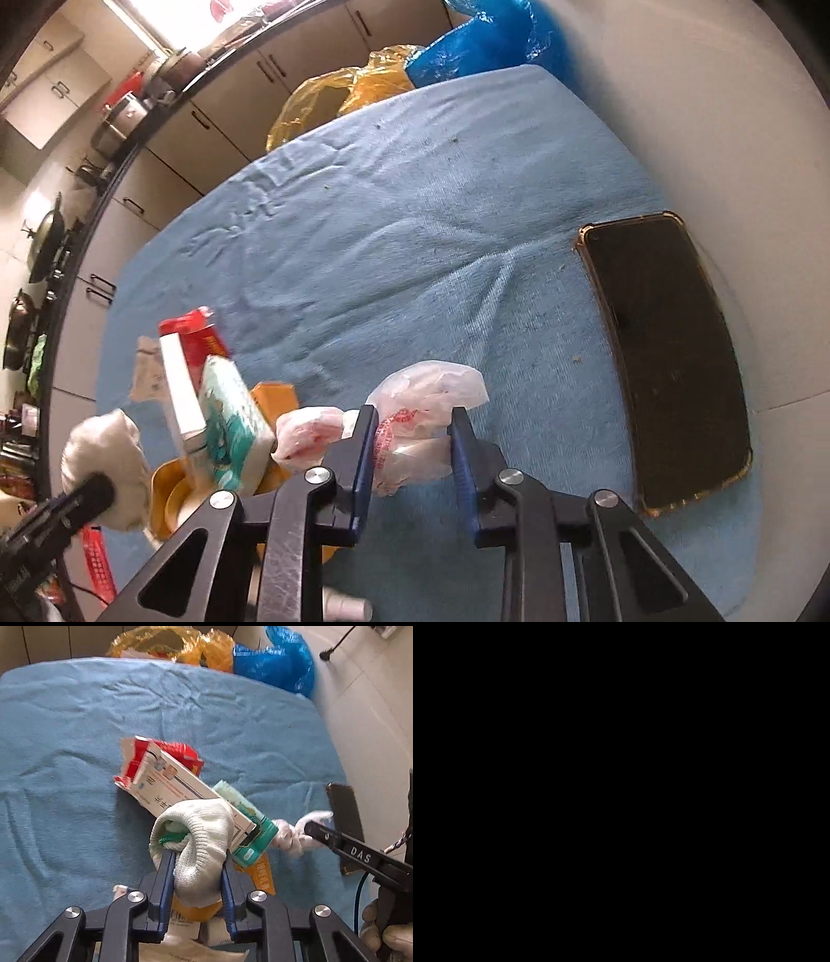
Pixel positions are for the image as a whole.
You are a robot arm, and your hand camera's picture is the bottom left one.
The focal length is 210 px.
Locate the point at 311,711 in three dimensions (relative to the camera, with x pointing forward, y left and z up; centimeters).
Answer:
(42.1, -24.2, 19.0)

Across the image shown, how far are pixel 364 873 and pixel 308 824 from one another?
0.714 feet

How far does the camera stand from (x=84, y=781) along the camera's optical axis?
206mm

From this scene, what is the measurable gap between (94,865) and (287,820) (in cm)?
23.9

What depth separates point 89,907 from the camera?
0.517ft

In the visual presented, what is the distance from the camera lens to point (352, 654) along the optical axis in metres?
0.40

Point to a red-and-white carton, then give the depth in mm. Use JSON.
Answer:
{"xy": [157, 768], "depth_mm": 186}

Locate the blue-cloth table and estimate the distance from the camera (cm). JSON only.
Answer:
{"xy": [61, 743], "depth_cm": 21.2}

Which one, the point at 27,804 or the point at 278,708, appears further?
the point at 278,708

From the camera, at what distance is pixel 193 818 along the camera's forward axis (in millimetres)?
109

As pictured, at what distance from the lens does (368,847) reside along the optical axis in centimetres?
12.9

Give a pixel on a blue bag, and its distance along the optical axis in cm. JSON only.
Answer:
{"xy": [275, 661], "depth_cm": 54.0}

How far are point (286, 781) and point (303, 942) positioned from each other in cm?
26.3

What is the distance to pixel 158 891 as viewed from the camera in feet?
0.26

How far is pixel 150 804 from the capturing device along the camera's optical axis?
18.4 centimetres

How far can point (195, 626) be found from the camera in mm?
1018

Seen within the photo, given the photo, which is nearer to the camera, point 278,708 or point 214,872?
point 214,872

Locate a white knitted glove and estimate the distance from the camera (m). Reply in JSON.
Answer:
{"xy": [199, 840], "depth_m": 0.100}

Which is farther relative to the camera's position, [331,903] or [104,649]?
[104,649]

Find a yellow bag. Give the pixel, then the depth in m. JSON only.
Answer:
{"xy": [164, 644], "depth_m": 0.677}

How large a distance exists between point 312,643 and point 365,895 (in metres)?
0.76

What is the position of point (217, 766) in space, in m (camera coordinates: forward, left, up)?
(0.268, -0.015, 0.034)

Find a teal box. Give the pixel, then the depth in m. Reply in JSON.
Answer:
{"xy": [254, 833], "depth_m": 0.195}
